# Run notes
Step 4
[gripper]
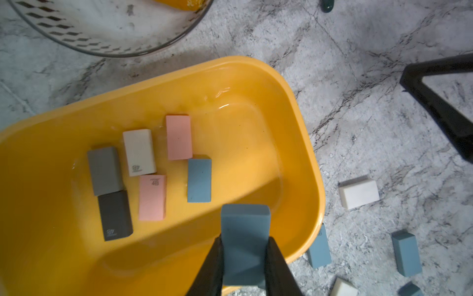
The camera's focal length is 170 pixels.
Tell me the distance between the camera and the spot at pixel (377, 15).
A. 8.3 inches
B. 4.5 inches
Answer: A. 8.3 inches
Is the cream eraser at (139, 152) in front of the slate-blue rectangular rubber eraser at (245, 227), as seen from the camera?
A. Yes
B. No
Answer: B. No
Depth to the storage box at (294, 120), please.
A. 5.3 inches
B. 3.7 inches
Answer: A. 5.3 inches
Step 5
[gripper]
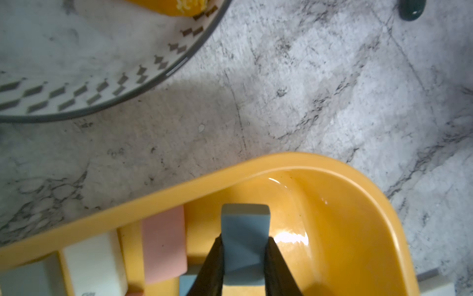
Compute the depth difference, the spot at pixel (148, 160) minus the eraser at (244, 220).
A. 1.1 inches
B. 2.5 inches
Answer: A. 1.1 inches
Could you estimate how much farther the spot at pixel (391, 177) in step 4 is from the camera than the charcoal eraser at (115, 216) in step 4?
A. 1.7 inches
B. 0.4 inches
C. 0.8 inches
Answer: A. 1.7 inches
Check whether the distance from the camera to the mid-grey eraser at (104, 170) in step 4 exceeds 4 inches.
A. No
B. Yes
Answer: B. Yes
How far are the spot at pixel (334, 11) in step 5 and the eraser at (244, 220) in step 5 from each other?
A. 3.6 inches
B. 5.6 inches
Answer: B. 5.6 inches
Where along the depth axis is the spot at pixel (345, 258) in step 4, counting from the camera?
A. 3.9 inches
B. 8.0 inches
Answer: B. 8.0 inches
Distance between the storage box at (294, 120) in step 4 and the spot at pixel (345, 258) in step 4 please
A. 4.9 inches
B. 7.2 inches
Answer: B. 7.2 inches
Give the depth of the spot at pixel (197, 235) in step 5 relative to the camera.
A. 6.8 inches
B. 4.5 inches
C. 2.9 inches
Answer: B. 4.5 inches
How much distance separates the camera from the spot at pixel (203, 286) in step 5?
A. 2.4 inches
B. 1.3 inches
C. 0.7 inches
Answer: A. 2.4 inches
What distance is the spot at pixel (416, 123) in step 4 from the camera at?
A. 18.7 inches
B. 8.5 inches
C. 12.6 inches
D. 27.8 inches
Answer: B. 8.5 inches
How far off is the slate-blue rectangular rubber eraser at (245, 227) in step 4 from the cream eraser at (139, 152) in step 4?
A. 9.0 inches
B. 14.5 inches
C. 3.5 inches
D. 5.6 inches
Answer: D. 5.6 inches
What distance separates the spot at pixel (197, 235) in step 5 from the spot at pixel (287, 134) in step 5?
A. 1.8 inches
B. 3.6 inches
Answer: B. 3.6 inches
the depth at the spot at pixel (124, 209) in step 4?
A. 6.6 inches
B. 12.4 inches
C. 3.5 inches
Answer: A. 6.6 inches
